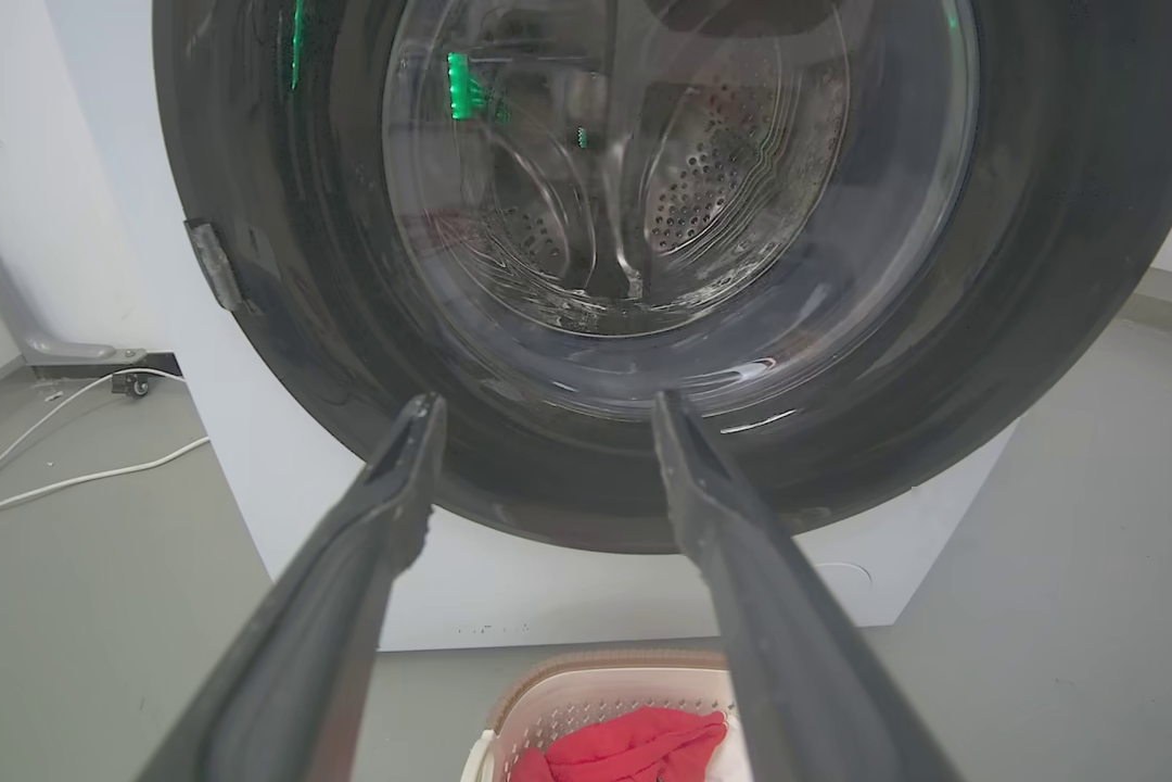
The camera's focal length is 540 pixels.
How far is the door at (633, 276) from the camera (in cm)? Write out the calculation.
Actual size: about 48.8 cm
Edge pixels: (214, 276), (1142, 276)
Size in the image = 1142 - 214 = 928 px
Depth = focal length * actual size / size in the image = 540 * 48.8 / 928 = 28.4 cm
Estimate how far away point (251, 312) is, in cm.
29.1
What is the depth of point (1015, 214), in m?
0.277
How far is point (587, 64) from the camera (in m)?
0.303
